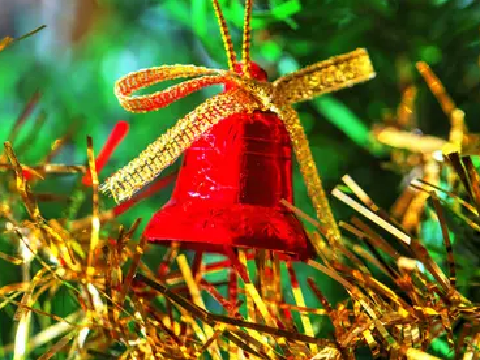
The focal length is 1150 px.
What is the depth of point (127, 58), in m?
0.330
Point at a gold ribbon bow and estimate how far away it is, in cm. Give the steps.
Pixel: (232, 102)
Opposite edges: (128, 110), (373, 71)
Apparent span = sqrt((373 - 128)^2 + (110 - 71)^2) = 248 px
True span ≈ 5.5 cm
Depth = focal length * true span / apparent span = 1150 * 5.5 / 248 = 25.5 cm
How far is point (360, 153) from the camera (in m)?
0.306
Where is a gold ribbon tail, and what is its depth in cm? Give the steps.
Pixel: (174, 144)
Opposite edges: (108, 193), (241, 91)
Apparent span = sqrt((241 - 108)^2 + (193 - 91)^2) = 168 px
True span ≈ 3.6 cm
Depth = focal length * true span / apparent span = 1150 * 3.6 / 168 = 24.6 cm
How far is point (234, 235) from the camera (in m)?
0.242
